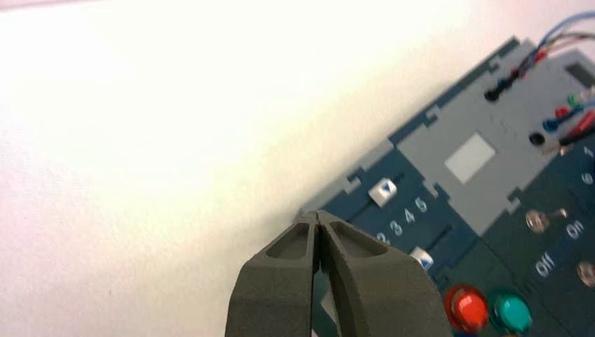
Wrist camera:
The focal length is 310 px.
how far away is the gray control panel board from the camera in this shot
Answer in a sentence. The gray control panel board sits 0.257 meters from the camera.
